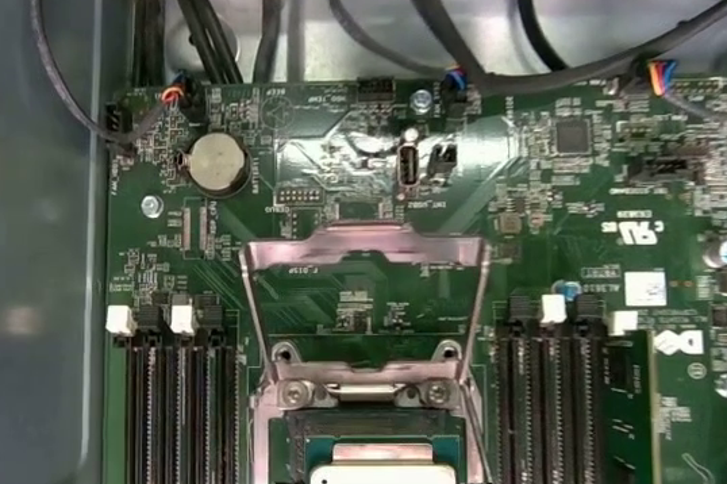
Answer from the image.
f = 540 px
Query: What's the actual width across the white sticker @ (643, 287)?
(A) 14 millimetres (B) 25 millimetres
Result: A
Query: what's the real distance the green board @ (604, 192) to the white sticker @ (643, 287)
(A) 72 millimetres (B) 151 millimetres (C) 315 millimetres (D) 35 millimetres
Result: D
